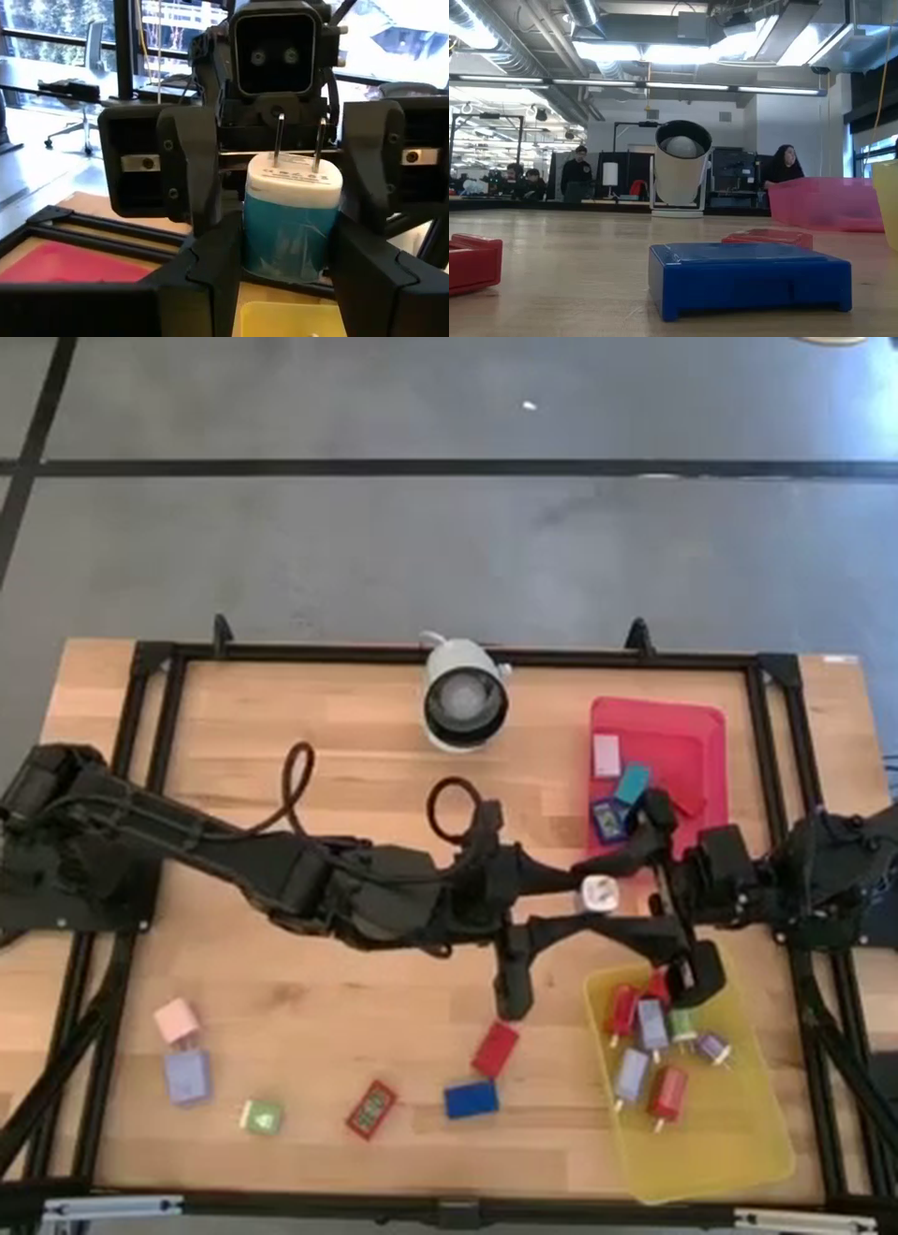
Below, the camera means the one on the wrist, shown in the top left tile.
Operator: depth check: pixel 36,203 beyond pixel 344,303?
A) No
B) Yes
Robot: B
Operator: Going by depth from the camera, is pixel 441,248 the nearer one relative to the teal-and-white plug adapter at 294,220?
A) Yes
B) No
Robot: B
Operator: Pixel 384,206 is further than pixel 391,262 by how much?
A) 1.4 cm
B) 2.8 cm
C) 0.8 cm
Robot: B
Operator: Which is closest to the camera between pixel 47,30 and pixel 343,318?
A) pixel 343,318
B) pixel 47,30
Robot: A
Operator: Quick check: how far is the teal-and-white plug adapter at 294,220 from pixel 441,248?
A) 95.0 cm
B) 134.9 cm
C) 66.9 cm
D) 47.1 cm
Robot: D
